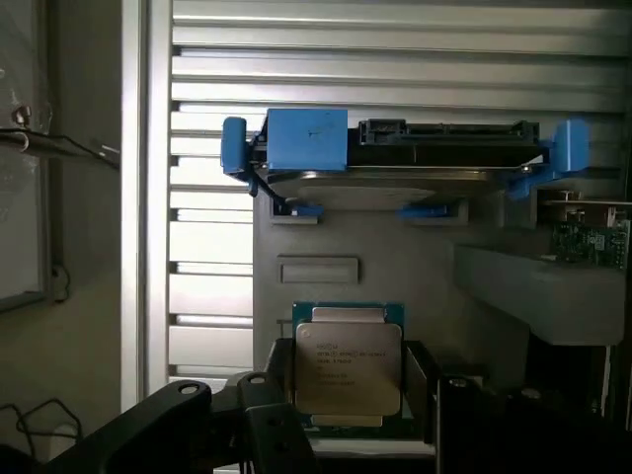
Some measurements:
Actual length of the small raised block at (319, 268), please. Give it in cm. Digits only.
6
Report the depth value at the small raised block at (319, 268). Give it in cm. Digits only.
27
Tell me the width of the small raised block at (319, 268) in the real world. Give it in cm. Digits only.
2
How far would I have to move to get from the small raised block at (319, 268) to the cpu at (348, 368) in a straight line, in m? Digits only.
0.13
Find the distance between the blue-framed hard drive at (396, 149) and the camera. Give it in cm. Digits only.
13
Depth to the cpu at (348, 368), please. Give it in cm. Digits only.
15
